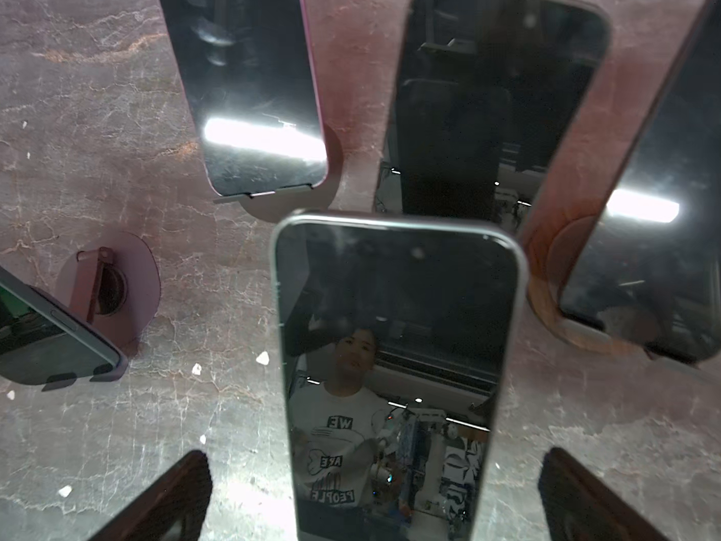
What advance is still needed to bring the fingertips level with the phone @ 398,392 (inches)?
0.8 in.
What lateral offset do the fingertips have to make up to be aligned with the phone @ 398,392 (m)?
About 0.010 m to the right.
